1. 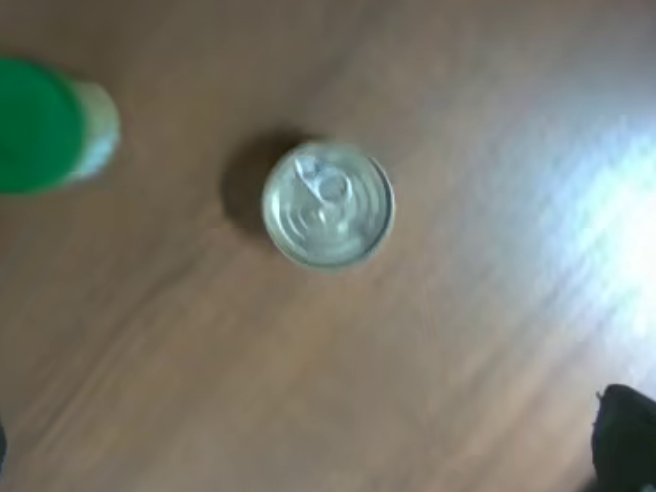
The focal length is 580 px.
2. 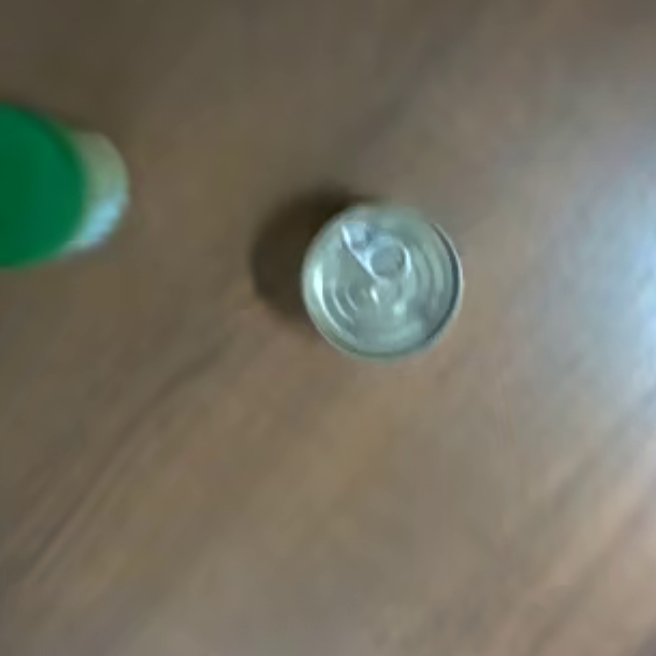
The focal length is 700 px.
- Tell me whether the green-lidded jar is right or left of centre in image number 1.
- left
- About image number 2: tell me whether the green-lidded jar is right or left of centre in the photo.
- left
